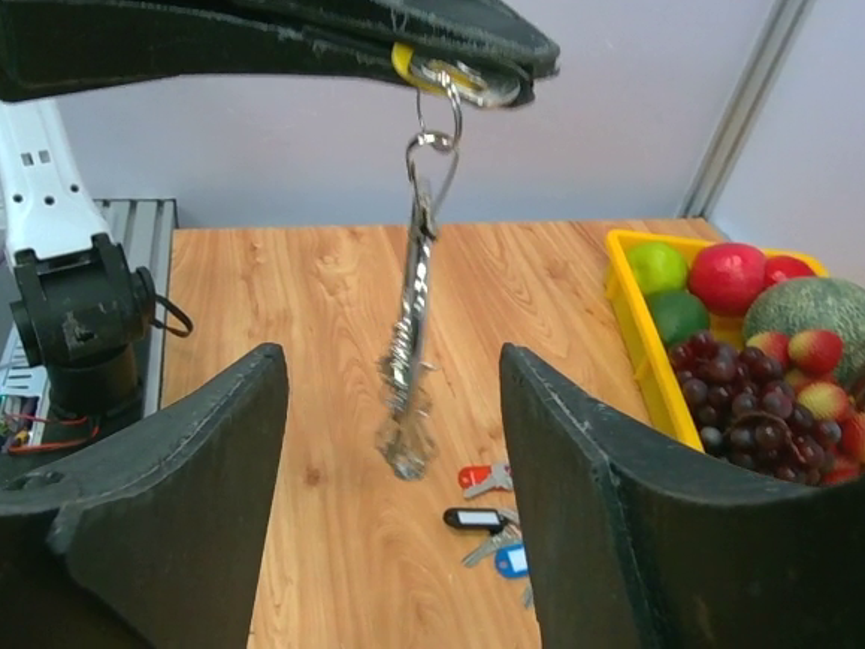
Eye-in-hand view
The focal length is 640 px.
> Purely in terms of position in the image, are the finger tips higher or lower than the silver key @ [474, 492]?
The finger tips are higher in the image.
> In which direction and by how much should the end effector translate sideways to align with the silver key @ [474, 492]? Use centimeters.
About 6 centimeters right, I think.
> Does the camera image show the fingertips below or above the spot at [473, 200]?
In the camera image, the fingertips are below the spot at [473, 200].
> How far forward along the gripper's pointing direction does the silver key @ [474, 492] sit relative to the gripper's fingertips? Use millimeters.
That'd be 113 millimeters.
